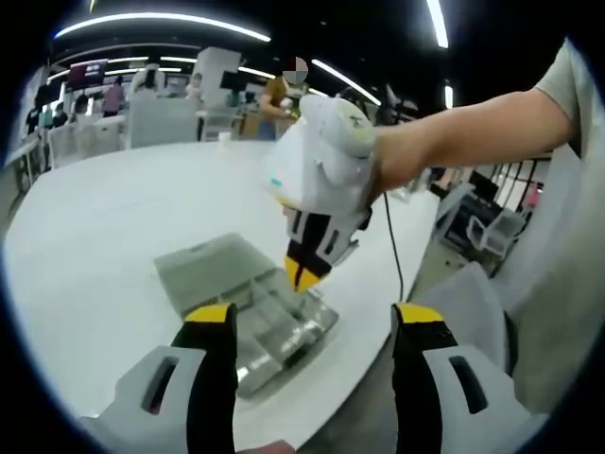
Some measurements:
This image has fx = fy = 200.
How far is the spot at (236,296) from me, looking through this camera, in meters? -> 0.243 meters from the camera.
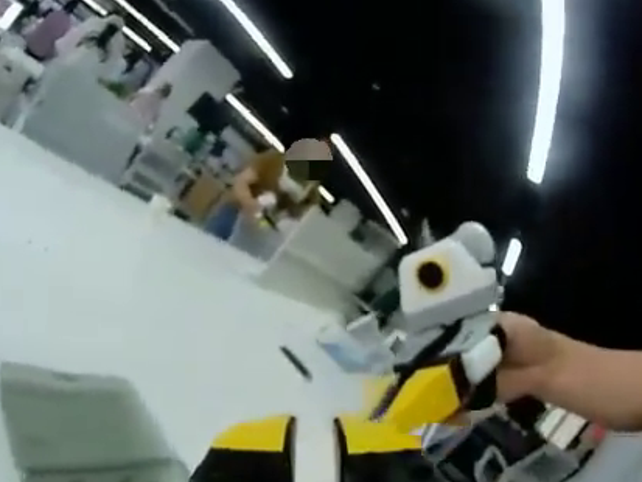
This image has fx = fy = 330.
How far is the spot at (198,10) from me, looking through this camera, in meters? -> 4.080 meters from the camera.
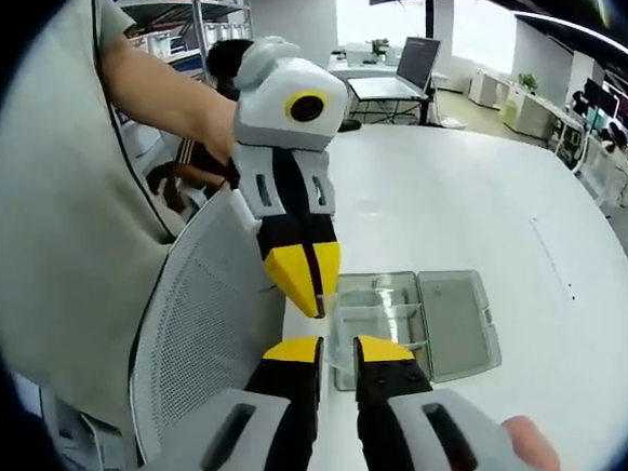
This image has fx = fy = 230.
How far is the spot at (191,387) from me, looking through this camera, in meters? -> 0.202 meters from the camera.
